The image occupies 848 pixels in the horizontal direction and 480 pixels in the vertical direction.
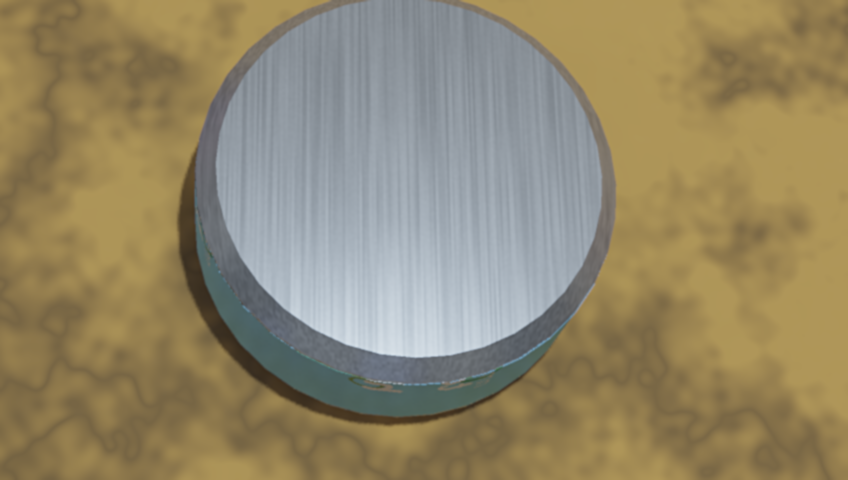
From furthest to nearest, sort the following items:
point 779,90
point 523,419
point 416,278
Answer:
point 779,90 → point 523,419 → point 416,278

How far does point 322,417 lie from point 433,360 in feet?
0.129

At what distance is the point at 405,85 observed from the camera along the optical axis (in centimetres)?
31.1

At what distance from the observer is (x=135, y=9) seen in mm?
347

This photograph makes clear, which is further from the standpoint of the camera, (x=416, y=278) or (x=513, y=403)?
(x=513, y=403)

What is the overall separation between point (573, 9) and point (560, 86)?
0.174ft

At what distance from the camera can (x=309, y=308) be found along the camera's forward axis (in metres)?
0.292

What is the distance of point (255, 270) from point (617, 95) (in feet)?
0.352

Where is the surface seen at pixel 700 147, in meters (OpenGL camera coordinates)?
(0.064, 0.021, -0.354)

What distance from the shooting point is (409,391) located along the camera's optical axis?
299mm

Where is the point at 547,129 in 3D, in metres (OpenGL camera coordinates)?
(0.025, 0.022, -0.311)

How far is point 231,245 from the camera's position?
29.4 cm

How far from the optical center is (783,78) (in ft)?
1.193

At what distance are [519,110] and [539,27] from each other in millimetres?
54

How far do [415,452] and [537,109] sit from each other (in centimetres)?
7.5

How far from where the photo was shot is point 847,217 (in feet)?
1.159

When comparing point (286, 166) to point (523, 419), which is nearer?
point (286, 166)

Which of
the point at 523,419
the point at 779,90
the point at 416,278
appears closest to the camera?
the point at 416,278

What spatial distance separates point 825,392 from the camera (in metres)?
0.337

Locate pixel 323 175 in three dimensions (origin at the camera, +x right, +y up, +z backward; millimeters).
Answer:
(-20, 13, -301)

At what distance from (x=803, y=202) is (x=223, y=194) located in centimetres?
13.8

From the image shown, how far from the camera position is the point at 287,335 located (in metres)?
0.292
